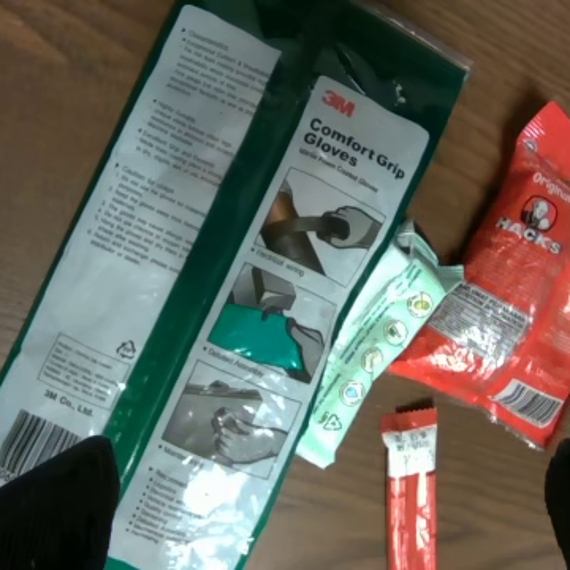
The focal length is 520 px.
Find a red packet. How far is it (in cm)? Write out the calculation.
Pixel: (410, 426)
Opposite edges: (388, 489), (434, 489)
Apparent size = 434 - 388 = 46 px
True size ≈ 2.7 cm
Depth = focal length * true size / apparent size = 520 * 2.7 / 46 = 30.5 cm
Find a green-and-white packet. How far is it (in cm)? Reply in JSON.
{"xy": [407, 285], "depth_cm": 25.5}
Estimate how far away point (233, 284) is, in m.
0.227
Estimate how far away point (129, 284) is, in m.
0.227
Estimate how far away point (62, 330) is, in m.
0.225
